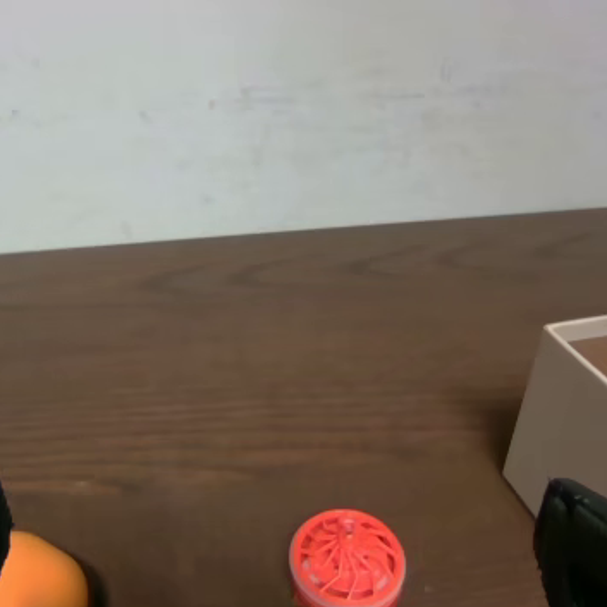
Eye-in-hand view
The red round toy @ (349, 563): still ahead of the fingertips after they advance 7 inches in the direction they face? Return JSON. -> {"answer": false}
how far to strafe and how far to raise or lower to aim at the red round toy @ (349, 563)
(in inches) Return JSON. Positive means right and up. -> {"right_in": 1.5, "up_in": -5.3}
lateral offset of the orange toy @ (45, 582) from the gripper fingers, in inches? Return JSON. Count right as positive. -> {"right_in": -3.3}
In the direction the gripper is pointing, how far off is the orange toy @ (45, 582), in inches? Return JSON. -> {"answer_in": 3.0}
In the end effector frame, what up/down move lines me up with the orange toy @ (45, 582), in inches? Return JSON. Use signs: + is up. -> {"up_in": -4.6}
